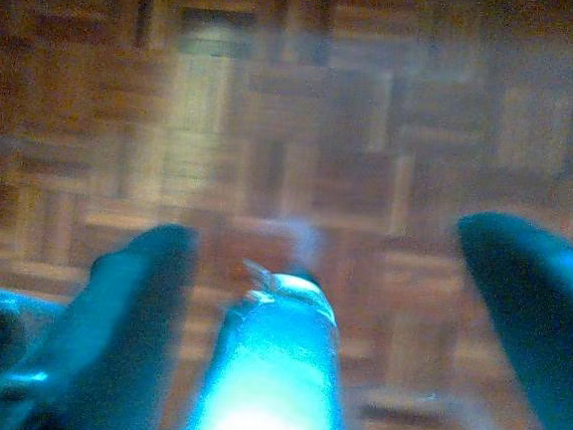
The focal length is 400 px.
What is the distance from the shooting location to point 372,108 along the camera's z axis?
63.3 centimetres

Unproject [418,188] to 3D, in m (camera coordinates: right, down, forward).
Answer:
(0.210, -0.042, 0.639)

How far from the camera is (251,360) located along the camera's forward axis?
165mm

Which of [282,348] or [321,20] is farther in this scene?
[321,20]

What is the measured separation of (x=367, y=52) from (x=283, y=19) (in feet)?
0.470

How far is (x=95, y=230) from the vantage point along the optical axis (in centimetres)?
66.2

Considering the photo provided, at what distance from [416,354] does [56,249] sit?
0.614 m

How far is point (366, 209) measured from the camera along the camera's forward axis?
2.110ft

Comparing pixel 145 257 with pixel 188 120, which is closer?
pixel 145 257

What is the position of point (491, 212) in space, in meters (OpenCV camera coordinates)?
(0.328, -0.004, 0.641)

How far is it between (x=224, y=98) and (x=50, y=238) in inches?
14.47

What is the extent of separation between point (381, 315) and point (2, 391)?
0.637 m

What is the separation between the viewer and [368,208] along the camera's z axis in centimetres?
64.3

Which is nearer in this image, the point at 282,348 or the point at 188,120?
the point at 282,348

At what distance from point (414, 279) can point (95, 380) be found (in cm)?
63.2

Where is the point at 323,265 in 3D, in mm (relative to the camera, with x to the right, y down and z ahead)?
(60, 80, 651)

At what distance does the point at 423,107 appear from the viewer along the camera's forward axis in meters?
0.630

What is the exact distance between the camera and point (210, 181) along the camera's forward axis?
25.60 inches

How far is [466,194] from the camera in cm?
63.7

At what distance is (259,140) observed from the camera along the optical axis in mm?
642

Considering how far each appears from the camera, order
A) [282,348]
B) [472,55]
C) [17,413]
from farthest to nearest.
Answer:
[472,55] → [282,348] → [17,413]

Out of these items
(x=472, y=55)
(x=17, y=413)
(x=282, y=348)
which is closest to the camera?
(x=17, y=413)

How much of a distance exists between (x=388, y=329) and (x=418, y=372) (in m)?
0.087
